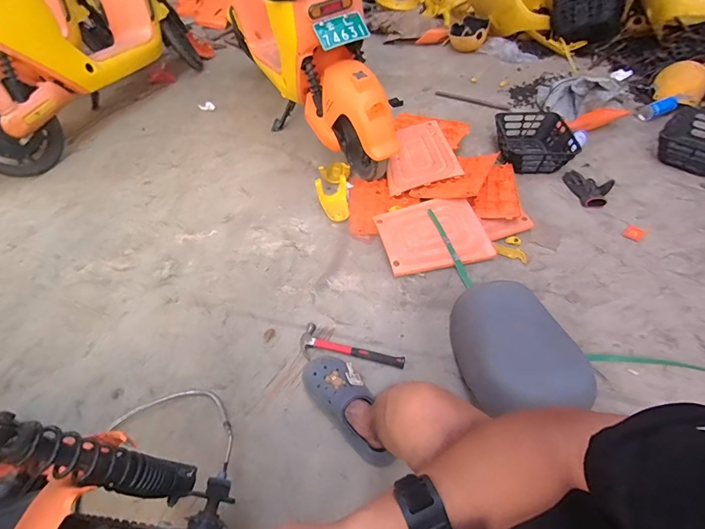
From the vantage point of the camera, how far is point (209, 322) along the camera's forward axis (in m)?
1.02

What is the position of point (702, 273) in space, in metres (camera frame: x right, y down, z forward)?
(1.044, 0.028, 1.075)

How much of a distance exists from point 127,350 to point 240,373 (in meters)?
0.33

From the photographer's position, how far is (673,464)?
0.25m

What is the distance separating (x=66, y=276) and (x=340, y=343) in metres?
0.91

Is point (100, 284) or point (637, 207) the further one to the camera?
point (637, 207)

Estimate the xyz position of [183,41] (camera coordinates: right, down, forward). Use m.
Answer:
(-0.957, -1.265, 2.046)

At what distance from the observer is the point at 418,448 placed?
391 mm

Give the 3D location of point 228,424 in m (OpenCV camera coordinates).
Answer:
(-0.277, 0.356, 0.800)

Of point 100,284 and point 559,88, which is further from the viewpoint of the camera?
point 559,88

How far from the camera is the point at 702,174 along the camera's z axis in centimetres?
139.6

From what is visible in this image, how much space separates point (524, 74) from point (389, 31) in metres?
0.92

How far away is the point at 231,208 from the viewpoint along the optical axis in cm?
133.1

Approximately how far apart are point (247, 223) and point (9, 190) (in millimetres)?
1039

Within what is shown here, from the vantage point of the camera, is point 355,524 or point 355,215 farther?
point 355,215

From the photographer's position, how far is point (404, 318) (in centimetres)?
99.8

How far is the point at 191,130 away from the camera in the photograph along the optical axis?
5.575 feet

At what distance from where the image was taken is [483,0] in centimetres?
222.2

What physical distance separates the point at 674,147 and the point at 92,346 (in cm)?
214.2

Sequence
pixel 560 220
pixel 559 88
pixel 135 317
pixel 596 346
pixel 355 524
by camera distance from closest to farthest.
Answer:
pixel 355 524 → pixel 596 346 → pixel 135 317 → pixel 560 220 → pixel 559 88

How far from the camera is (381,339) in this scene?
95.8 centimetres

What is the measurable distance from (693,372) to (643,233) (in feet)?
1.70

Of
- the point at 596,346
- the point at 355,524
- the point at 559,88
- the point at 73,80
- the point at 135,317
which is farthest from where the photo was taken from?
the point at 559,88
